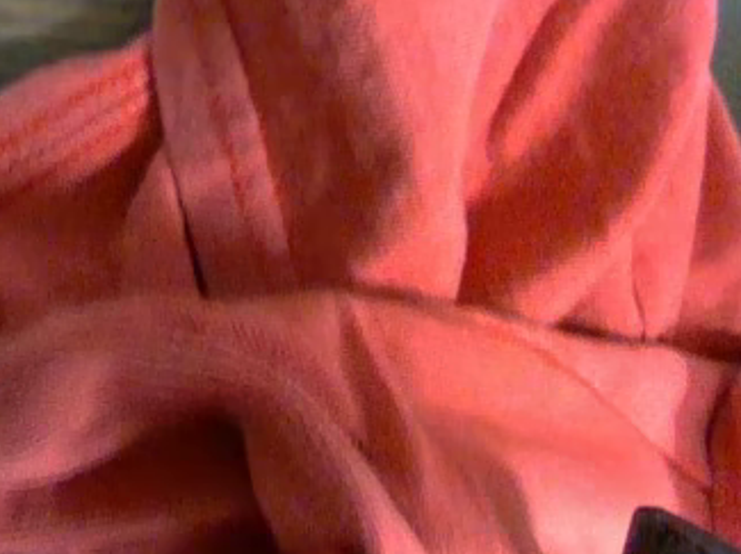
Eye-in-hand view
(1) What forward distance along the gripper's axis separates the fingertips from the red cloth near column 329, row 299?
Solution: 0.018 m
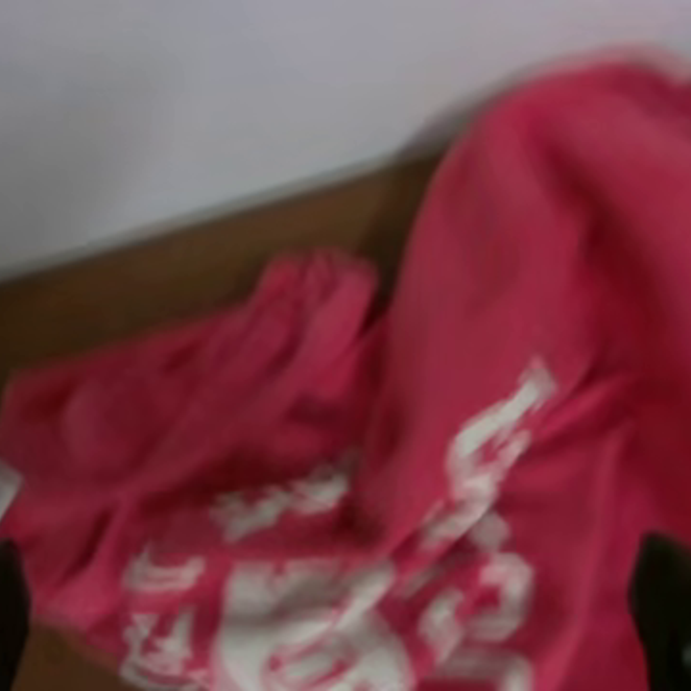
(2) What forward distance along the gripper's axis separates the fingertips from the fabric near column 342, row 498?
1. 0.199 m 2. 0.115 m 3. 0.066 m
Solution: 2
